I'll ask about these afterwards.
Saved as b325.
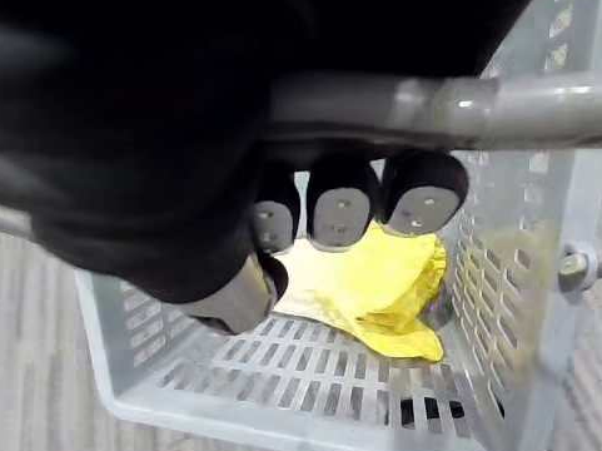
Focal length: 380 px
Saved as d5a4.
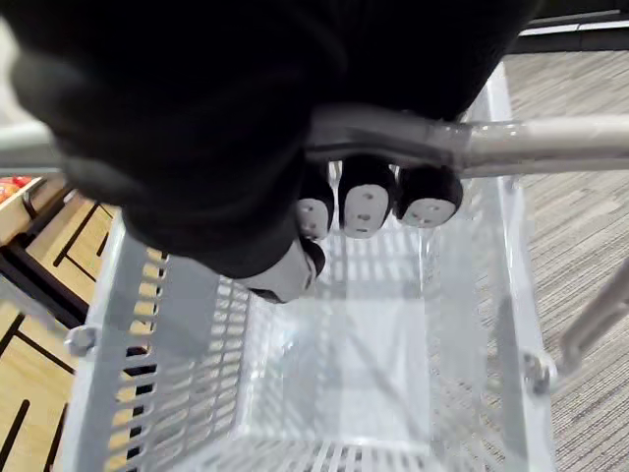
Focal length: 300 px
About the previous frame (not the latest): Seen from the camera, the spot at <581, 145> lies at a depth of 7.2 cm.
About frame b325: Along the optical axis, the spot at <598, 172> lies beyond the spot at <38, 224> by 10.9 cm.
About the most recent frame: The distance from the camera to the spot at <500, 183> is 13.6 cm.
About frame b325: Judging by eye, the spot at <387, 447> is 22.4 cm from the camera.
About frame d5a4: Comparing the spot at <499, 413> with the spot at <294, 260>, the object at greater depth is the spot at <499, 413>.
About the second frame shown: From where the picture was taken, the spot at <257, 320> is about 33.7 cm away.
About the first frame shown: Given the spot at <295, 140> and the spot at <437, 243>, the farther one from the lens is the spot at <437, 243>.
